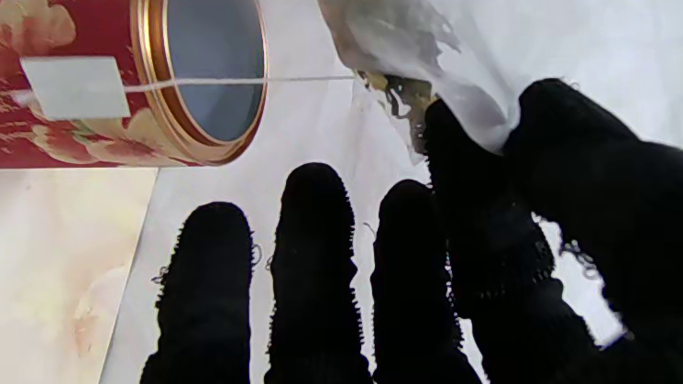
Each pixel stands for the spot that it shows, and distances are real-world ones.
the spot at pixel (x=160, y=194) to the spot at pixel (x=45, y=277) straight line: 4.7 inches.
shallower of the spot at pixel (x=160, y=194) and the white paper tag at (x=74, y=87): The white paper tag at (x=74, y=87).
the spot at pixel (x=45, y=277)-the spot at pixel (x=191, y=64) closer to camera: The spot at pixel (x=191, y=64).
